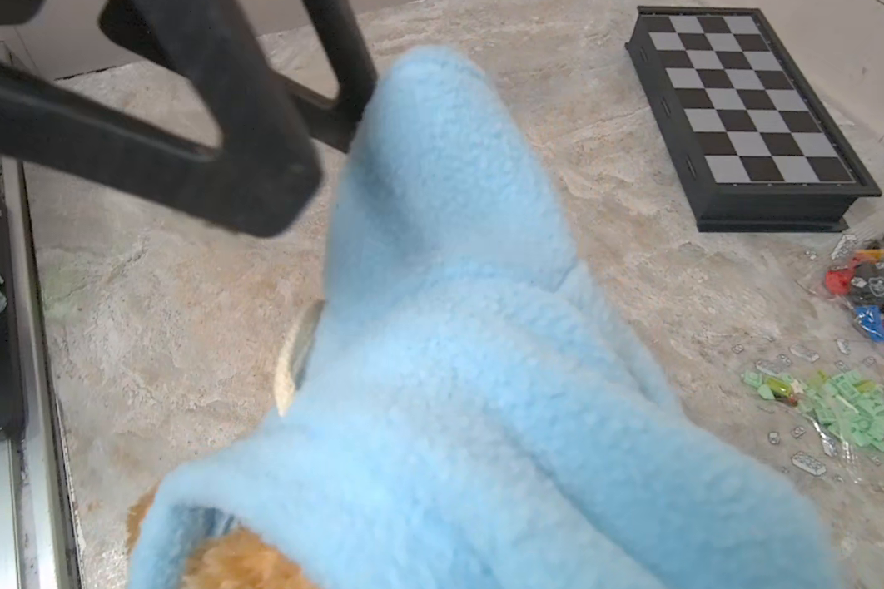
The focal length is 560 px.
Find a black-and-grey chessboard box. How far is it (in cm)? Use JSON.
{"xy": [763, 156], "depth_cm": 44.4}
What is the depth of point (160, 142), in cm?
8.0
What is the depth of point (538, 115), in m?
0.521
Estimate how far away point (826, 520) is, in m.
0.330
